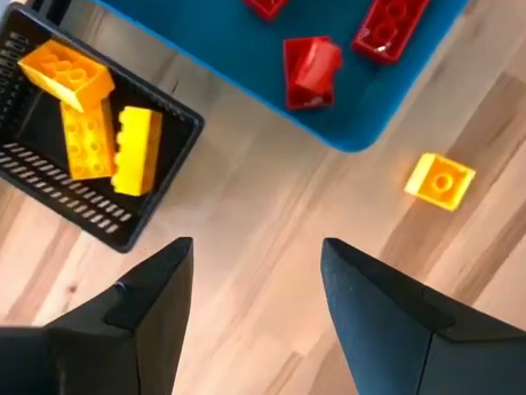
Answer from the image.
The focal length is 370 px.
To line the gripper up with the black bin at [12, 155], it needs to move 7 inches to the left.
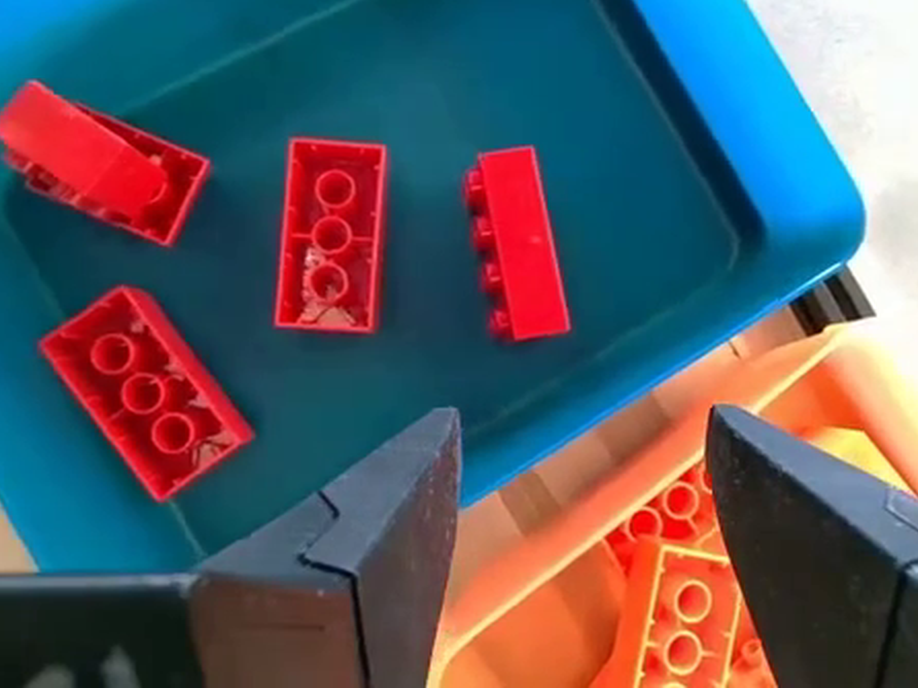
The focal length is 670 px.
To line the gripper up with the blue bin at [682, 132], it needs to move 2 inches to the right.
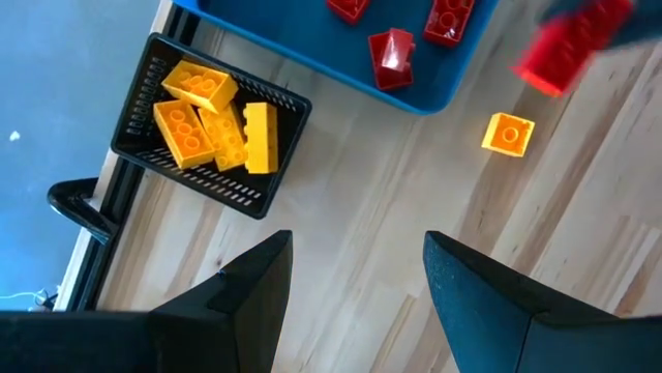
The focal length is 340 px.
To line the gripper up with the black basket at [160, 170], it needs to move 6 inches to the left.
